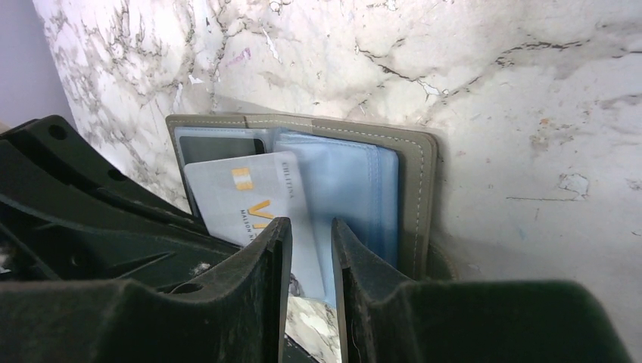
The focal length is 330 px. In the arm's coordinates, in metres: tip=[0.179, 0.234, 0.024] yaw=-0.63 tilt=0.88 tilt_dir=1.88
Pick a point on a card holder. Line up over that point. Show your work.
Card holder: pixel (413, 145)
Going straight down, the gripper lands at: (320, 220)
Gap right in the picture ≈ 0.042 m
Gap up in the picture ≈ 0.043 m
Picture right, in the arm's axes = (cos(yaw), sin(yaw)) = (cos(-0.63), sin(-0.63)) = (0.808, -0.589)
Picture up, in the arm's axes = (-sin(yaw), cos(yaw)) = (0.589, 0.808)
Move = gap right × picture right + gap up × picture up = 0.042 × (0.808, -0.589) + 0.043 × (0.589, 0.808) = (0.059, 0.010) m
Goal = tip + move = (0.179, 0.234) + (0.059, 0.010) = (0.238, 0.244) m
Length of the move = √(0.059² + 0.010²) = 0.060 m
Already lined up (within 0.02 m)? 0.060 ≥ 0.02, so no
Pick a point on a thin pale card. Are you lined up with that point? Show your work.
Thin pale card: pixel (246, 188)
Going straight down, the gripper lands at: (320, 220)
Gap right in the picture ≈ -0.031 m
Gap up in the picture ≈ 0.012 m
Picture right, in the arm's axes = (cos(yaw), sin(yaw)) = (cos(-0.63), sin(-0.63)) = (0.808, -0.589)
Picture up, in the arm's axes = (-sin(yaw), cos(yaw)) = (0.589, 0.808)
Move = gap right × picture right + gap up × picture up = -0.031 × (0.808, -0.589) + 0.012 × (0.589, 0.808) = (-0.018, 0.028) m
Goal = tip + move = (0.179, 0.234) + (-0.018, 0.028) = (0.161, 0.262) m
Length of the move = √((-0.018)² + 0.028²) = 0.033 m
Lined up (within 0.02 m)? 0.033 ≥ 0.02, so no
